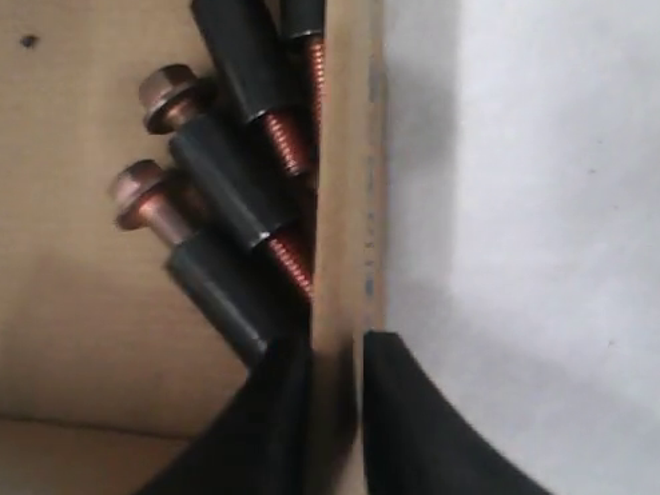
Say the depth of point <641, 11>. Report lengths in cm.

Point <641, 11> sits 14.2cm from the camera.

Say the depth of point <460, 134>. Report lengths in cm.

Point <460, 134> sits 15.9cm from the camera.

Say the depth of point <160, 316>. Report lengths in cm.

Point <160, 316> sits 16.5cm from the camera.

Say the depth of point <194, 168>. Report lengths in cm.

Point <194, 168> sits 14.2cm from the camera.

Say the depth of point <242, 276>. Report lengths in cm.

Point <242, 276> sits 14.2cm from the camera.

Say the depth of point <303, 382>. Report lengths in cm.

Point <303, 382> sits 10.1cm from the camera.

